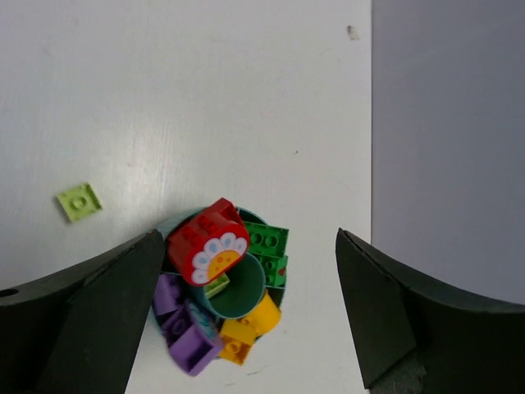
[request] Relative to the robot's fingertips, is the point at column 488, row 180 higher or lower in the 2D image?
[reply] Higher
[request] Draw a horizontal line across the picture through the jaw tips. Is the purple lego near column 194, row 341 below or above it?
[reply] Below
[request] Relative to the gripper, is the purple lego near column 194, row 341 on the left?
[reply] Yep
